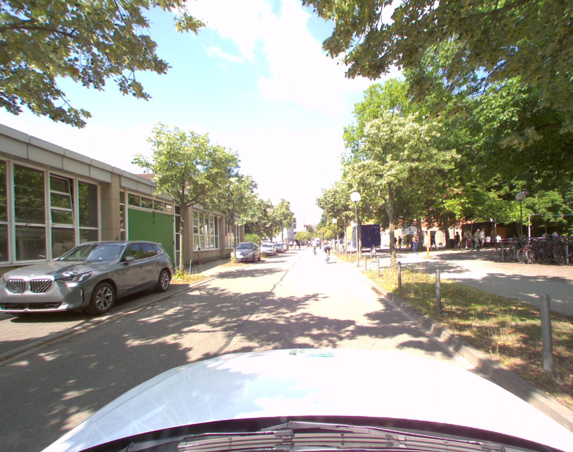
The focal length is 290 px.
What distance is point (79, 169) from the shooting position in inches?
446

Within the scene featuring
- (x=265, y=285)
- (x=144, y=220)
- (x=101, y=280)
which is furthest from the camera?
(x=144, y=220)

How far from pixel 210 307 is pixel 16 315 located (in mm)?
4329

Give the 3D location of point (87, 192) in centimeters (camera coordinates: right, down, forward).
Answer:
(-848, -138, 1326)

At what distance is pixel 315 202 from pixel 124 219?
18621mm

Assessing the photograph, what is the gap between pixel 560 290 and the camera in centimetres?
634

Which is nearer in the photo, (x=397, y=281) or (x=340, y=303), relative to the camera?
(x=340, y=303)

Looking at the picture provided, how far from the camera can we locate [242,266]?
19.3m

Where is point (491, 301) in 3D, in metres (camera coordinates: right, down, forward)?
(4.28, 1.55, 5.66)

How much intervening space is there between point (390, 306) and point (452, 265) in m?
7.93

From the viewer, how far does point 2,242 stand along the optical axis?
9.91 metres

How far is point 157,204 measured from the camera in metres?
21.1

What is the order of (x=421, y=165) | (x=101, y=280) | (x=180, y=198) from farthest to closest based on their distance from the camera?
(x=180, y=198) > (x=421, y=165) > (x=101, y=280)

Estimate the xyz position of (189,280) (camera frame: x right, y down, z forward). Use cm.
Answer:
(-392, 222, 1214)

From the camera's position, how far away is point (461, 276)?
9474 millimetres

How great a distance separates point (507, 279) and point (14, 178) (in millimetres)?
15140

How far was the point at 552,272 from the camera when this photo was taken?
8793mm

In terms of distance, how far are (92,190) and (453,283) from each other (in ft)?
46.9

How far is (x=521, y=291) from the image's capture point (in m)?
6.55

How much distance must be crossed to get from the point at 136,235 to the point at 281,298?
34.8 feet

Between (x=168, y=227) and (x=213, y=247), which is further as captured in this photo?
(x=213, y=247)

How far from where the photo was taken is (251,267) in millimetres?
18406

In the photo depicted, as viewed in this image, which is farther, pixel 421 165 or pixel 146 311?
pixel 421 165
